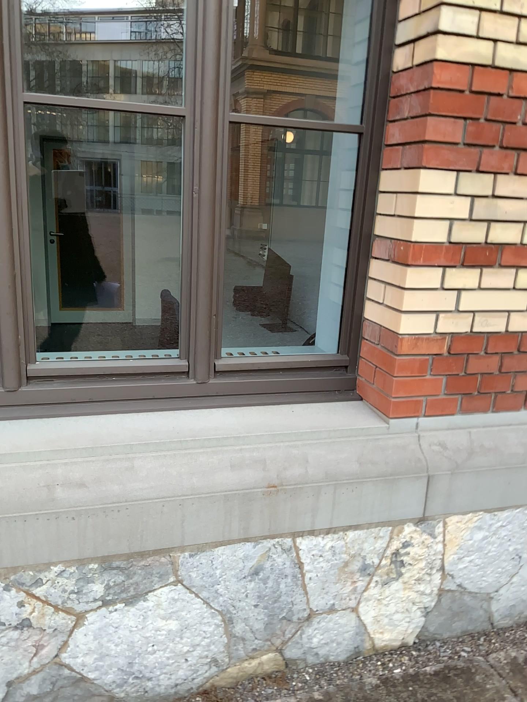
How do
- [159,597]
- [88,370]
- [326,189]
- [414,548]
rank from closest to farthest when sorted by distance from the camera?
[159,597] < [88,370] < [414,548] < [326,189]

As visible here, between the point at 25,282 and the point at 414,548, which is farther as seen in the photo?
the point at 414,548

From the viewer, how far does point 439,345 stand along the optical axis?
1.85 meters

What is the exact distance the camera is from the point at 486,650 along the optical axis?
6.67 feet

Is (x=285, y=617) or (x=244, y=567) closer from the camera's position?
(x=244, y=567)

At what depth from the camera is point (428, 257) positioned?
1.78 metres

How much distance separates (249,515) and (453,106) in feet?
4.33

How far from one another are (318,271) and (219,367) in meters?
1.75

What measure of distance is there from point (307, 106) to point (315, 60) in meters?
0.30

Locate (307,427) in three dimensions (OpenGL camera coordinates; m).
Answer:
(0.14, -0.27, -1.83)

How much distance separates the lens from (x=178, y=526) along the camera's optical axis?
1.64m

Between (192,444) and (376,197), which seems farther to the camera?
(376,197)

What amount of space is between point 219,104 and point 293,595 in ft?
5.00

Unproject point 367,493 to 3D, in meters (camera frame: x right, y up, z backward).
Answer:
(0.33, -0.47, -1.81)

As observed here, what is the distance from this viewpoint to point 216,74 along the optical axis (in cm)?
166

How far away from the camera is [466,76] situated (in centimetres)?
164

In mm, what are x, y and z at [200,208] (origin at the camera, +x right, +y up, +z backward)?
(-189, 412, -1770)

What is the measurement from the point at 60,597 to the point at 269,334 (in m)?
2.37

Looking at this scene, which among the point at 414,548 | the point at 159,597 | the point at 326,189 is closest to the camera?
the point at 159,597

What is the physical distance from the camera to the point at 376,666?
1956mm

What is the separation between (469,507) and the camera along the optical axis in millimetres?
1938

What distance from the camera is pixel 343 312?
2.06 meters

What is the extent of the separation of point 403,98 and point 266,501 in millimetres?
1267
